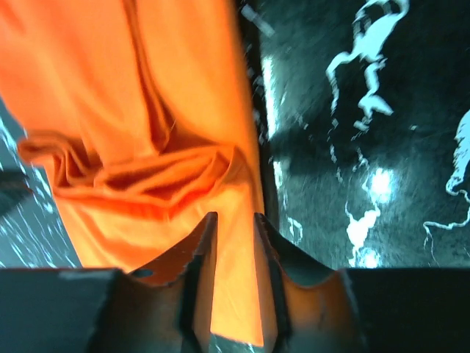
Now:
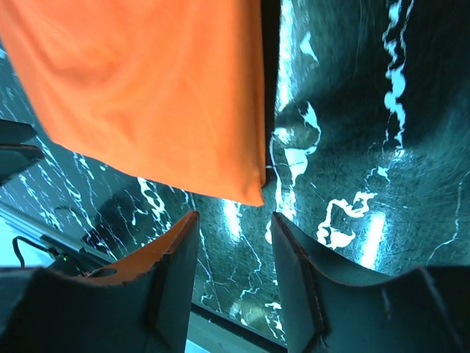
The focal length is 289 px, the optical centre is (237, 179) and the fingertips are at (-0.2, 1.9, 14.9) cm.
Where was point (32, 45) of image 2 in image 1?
[87, 225]
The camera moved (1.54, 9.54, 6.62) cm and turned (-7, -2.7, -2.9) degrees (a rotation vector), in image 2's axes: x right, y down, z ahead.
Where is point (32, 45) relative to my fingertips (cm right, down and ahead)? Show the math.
Same point in image 1: (87, 225)
Lens distortion: small
With the camera's turn undone = (87, 225) rotated by (7, 2.7, 2.9) degrees = (104, 182)
Parallax in y = 182 - 45 = 137 px
Pixels from centre = 182 - 179 = 3 px
Depth = (focal length * move down - pixels from centre * move ahead) / parallax = (289 * 9.54 - 3 * 6.62) / 137 = (2757.06 - 19.86) / 137 = 2737.2 / 137 = 20.0 cm
Right of the camera ≈ -14.4 cm
Down from the camera ≈ -9.4 cm
From the fingertips = (right, down, depth) - fingertips = (-14.4, -9.4, 20.0) - (-0.2, 1.9, 14.9) = (-14.2, -11.3, 5.1) cm
Would closing now pinch that exact spot? no
